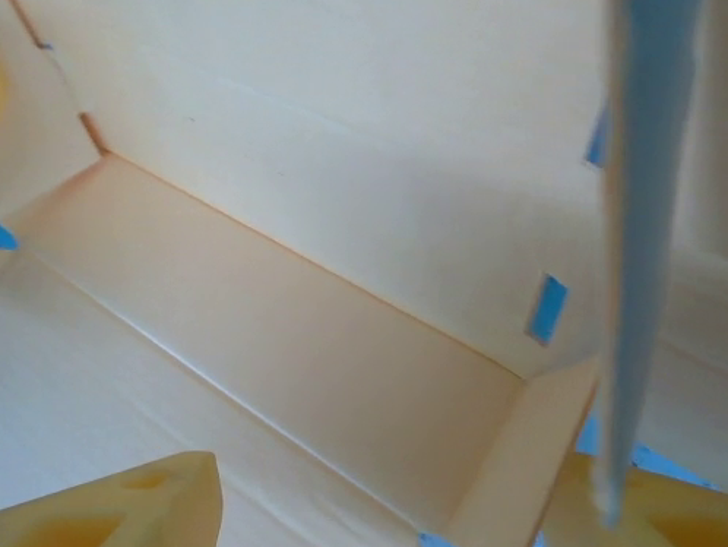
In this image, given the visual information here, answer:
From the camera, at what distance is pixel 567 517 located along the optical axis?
0.083 meters

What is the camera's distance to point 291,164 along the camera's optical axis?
0.399ft

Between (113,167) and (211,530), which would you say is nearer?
(211,530)

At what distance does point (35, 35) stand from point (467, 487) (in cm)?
15.1

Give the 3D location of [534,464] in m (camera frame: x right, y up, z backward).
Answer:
(0.029, -0.033, -0.098)

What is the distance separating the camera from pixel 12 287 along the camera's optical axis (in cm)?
15.6

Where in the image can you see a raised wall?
[639, 204]

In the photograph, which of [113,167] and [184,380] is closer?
[184,380]

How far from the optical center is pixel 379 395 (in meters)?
0.133

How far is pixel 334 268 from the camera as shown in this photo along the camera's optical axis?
14.4 centimetres

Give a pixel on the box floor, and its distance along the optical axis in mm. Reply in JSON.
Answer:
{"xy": [266, 350], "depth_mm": 142}

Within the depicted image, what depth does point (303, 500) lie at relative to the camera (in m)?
0.128

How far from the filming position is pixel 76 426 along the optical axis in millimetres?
141

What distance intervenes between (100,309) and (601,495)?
0.129 meters

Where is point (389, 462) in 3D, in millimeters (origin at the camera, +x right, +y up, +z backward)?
(6, -42, -127)

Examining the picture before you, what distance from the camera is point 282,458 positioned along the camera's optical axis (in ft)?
0.432

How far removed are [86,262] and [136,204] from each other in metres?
0.021

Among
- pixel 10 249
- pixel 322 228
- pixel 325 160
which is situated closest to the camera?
pixel 325 160

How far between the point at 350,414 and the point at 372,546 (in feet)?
0.092
